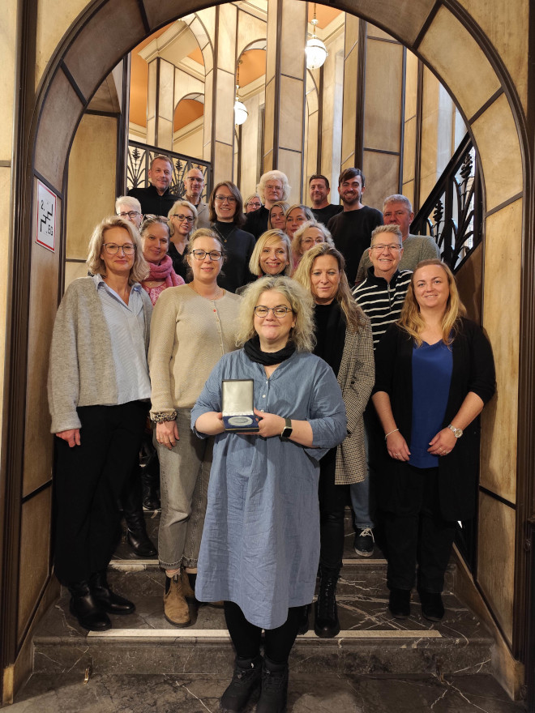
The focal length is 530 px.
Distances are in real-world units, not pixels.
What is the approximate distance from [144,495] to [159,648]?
932 mm

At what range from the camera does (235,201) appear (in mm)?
3447

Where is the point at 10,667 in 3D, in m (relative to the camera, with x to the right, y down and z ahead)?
(-0.98, 1.19, 2.02)

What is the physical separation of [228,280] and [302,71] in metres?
5.74

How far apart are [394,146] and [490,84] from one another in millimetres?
3917

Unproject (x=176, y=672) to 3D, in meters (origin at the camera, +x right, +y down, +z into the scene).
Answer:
(-0.38, 1.31, 2.20)

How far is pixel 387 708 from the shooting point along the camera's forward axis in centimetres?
203

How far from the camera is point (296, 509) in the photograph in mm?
1809

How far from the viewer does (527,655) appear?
2020 millimetres

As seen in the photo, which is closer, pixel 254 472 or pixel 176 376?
pixel 254 472

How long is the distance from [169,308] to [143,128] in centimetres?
1404

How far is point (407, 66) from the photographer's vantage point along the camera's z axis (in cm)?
746

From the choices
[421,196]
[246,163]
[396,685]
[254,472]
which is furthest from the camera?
[246,163]

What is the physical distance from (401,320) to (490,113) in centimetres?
103

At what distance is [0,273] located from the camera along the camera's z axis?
204cm

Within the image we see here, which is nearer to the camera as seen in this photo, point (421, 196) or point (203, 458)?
point (203, 458)

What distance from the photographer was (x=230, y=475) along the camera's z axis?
5.96 feet

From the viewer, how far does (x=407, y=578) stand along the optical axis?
95.1 inches

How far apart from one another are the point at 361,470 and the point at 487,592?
912 millimetres

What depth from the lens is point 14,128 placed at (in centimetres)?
203

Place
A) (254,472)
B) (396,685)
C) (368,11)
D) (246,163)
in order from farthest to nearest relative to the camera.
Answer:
(246,163)
(368,11)
(396,685)
(254,472)

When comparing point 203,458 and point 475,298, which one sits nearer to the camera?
point 203,458

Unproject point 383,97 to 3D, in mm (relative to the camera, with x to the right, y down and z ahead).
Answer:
(1330, -2983, 6090)
